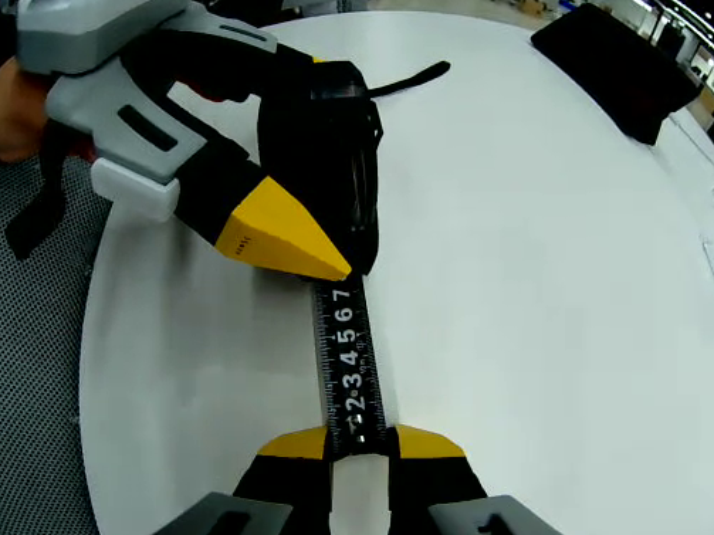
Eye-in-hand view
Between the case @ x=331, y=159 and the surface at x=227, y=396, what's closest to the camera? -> The case @ x=331, y=159, it seems.
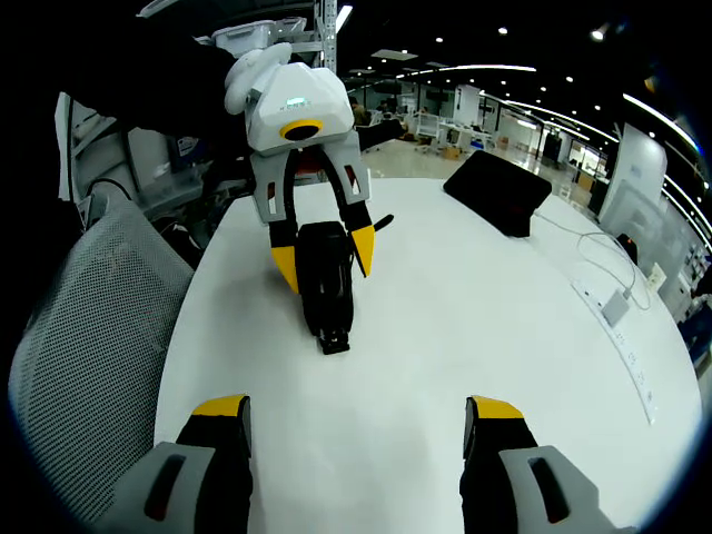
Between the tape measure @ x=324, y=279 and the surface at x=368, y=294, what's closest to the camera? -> The tape measure @ x=324, y=279, it seems.
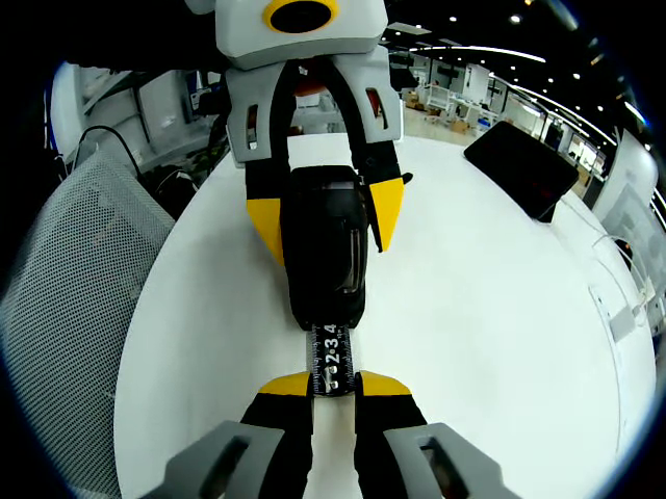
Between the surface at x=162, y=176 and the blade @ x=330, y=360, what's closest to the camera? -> The blade @ x=330, y=360, it seems.
